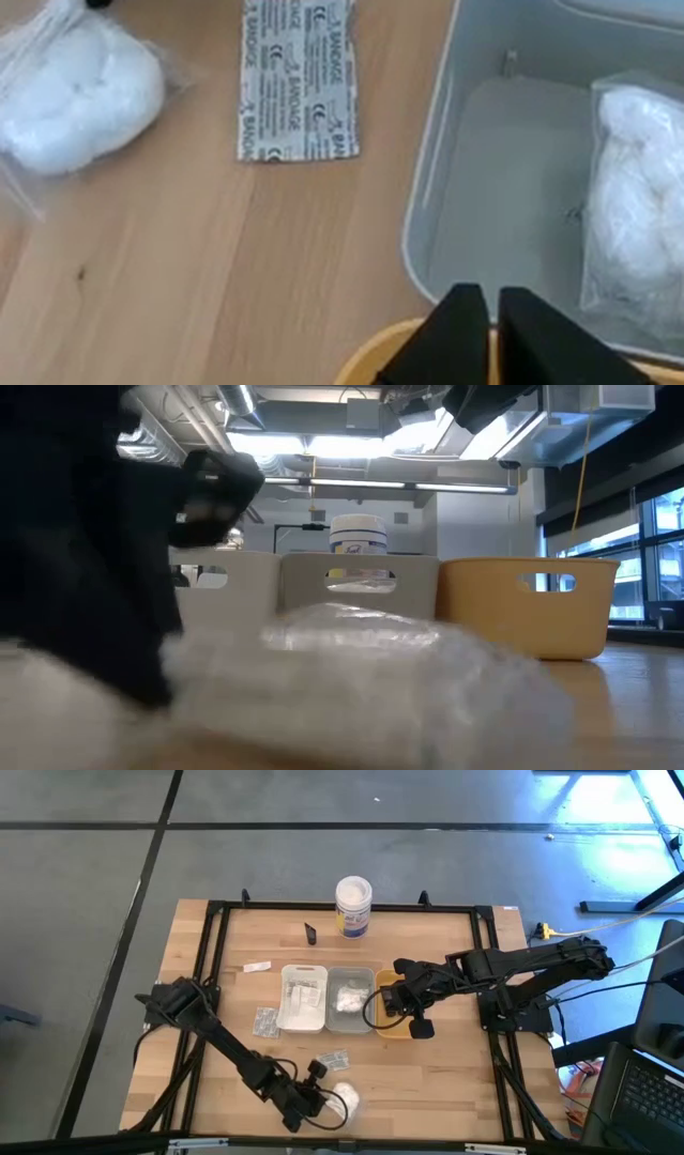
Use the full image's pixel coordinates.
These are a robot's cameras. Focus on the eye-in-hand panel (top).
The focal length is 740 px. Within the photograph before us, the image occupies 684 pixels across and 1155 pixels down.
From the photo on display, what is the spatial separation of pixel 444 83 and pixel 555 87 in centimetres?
9.0

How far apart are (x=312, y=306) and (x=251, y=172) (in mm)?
70

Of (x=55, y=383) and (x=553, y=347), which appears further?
(x=55, y=383)

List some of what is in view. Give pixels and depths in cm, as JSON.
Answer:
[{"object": "grey tray", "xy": [478, 131], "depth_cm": 33.9}]

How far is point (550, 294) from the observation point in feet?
1.024

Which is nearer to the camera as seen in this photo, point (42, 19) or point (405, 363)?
point (405, 363)

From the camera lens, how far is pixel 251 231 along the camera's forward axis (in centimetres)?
33.9

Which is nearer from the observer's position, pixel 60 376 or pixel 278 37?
pixel 60 376

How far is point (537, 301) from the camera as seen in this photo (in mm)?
97

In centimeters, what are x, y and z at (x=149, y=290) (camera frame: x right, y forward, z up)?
(-8.3, 33.5, -4.3)

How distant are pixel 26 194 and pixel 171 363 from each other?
0.351ft

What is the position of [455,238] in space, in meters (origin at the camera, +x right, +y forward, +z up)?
(0.051, 0.325, -0.020)

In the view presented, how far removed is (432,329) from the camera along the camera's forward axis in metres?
0.088

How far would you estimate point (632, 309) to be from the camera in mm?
268

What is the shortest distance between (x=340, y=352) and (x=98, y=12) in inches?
7.97

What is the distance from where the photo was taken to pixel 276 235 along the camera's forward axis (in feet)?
1.106

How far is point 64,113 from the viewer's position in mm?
347

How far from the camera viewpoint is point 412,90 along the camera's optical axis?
0.354 meters
